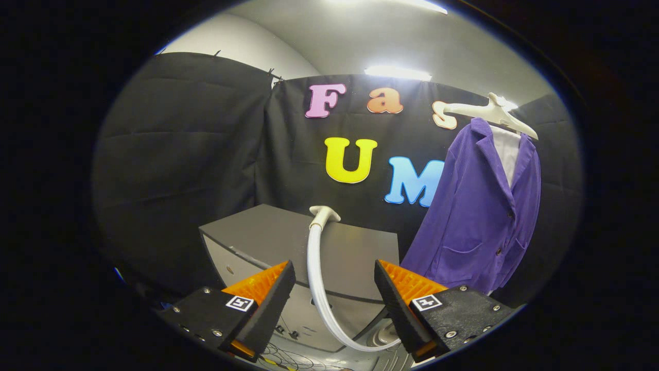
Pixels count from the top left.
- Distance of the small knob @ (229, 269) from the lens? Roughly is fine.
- Approx. 349 millimeters.
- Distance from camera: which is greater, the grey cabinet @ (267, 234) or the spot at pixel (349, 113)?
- The spot at pixel (349, 113).
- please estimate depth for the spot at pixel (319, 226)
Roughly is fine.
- Approx. 381 millimeters.
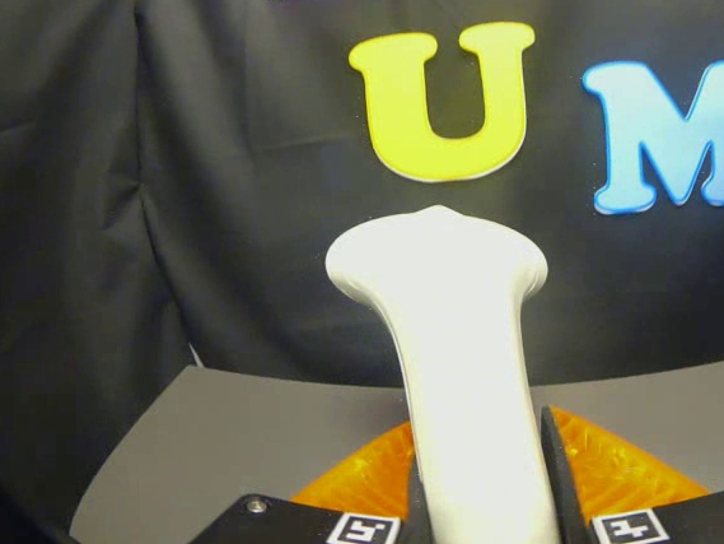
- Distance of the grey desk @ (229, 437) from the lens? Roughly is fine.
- Approx. 286 millimeters.
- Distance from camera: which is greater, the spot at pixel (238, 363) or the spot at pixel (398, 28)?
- The spot at pixel (238, 363).
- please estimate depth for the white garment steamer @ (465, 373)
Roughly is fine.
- Approx. 118 millimeters.
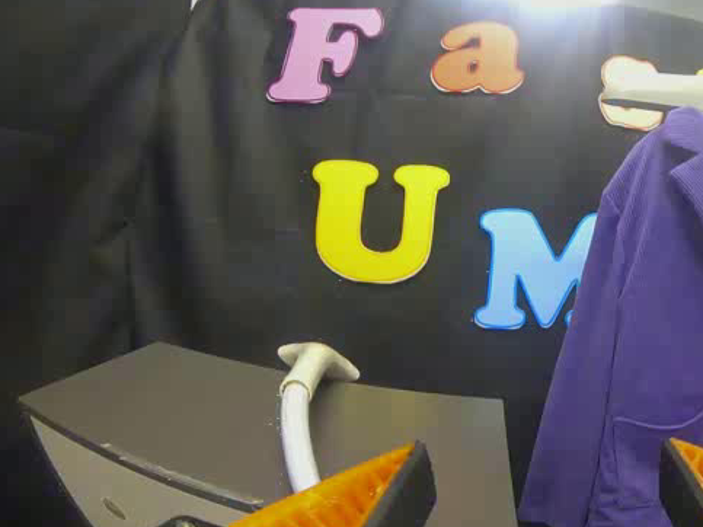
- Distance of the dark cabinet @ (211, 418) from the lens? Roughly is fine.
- Approx. 477 millimeters.
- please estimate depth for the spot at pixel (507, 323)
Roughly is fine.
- Approx. 987 millimeters.
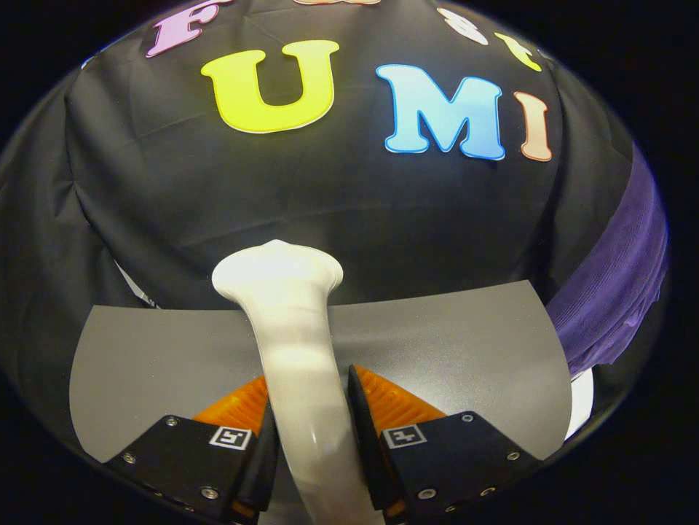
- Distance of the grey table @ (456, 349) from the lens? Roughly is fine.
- Approx. 166 millimeters.
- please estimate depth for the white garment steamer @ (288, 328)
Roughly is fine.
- Approx. 136 millimeters.
